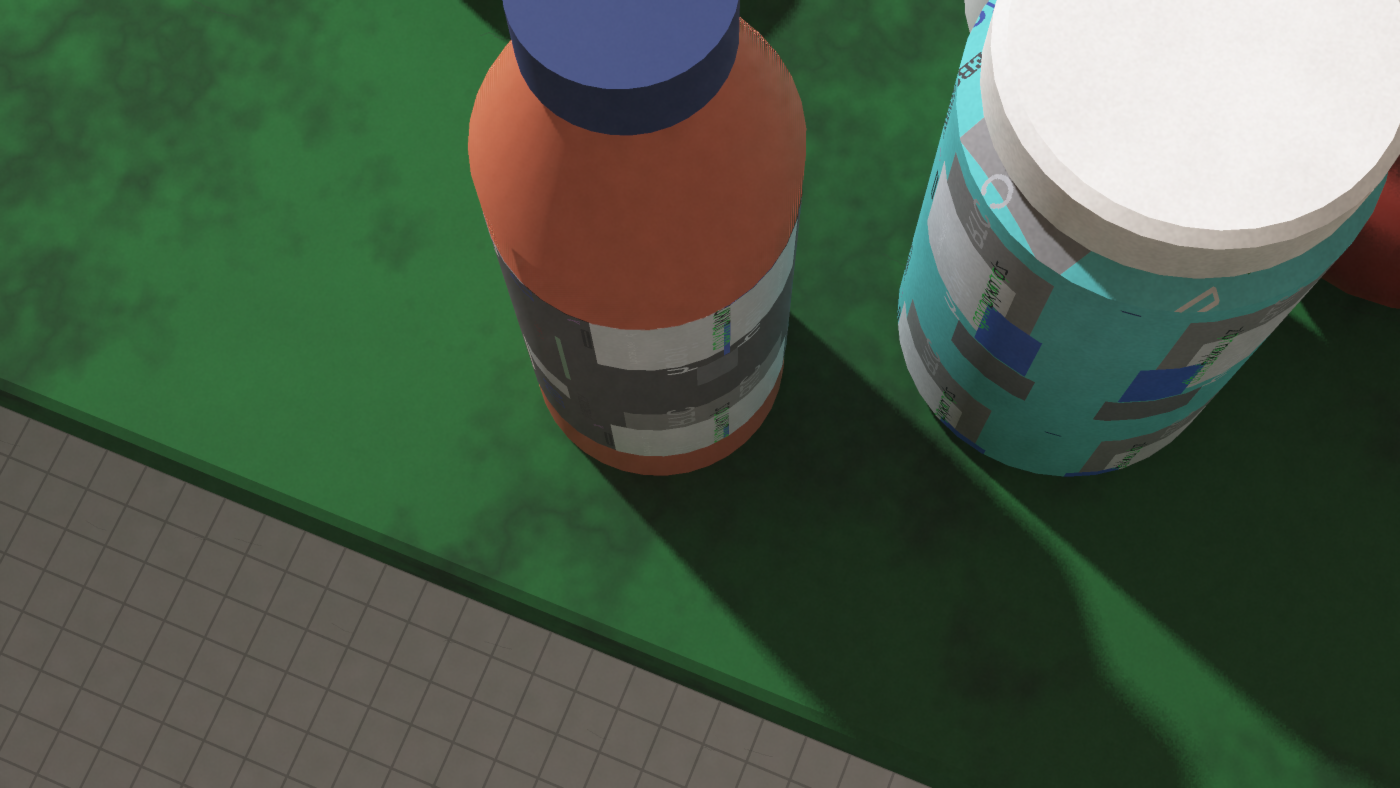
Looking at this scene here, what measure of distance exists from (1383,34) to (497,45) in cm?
19.6

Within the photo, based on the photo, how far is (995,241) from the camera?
269 millimetres

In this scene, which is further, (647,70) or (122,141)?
(122,141)

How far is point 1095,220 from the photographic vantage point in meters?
0.245

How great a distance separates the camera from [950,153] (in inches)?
10.89

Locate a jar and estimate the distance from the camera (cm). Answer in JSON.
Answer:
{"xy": [1136, 211], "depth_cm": 24.1}

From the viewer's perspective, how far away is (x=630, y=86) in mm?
217

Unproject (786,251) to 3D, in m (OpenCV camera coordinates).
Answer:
(0.014, -0.022, 0.278)

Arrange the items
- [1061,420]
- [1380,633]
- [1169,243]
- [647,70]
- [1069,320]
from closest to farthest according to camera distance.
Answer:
[647,70]
[1169,243]
[1069,320]
[1061,420]
[1380,633]

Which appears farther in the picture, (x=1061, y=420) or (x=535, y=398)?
(x=535, y=398)

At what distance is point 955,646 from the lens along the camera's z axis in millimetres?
344

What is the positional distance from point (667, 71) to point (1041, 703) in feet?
0.566

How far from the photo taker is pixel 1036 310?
276 mm

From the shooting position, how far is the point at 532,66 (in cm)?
22.2

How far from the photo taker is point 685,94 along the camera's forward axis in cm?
22.4

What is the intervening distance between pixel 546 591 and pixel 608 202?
125mm

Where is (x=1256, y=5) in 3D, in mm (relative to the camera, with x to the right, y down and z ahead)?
(79, -55, 250)
